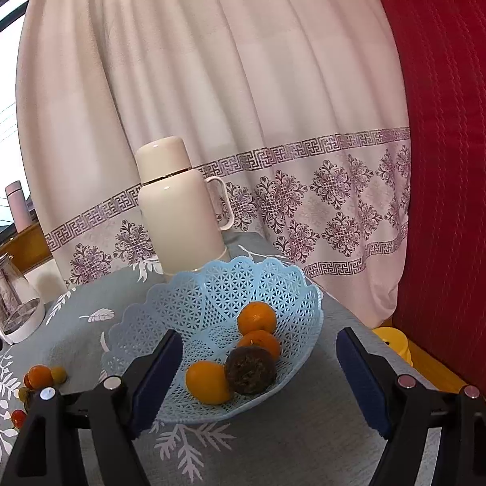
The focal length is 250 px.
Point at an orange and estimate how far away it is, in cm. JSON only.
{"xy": [258, 315], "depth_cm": 23.2}
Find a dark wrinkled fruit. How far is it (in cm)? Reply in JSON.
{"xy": [249, 366], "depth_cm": 16.7}
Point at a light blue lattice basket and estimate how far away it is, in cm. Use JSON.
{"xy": [200, 304], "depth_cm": 30.2}
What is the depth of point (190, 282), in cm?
30.8
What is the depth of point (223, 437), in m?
0.157
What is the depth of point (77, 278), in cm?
53.4
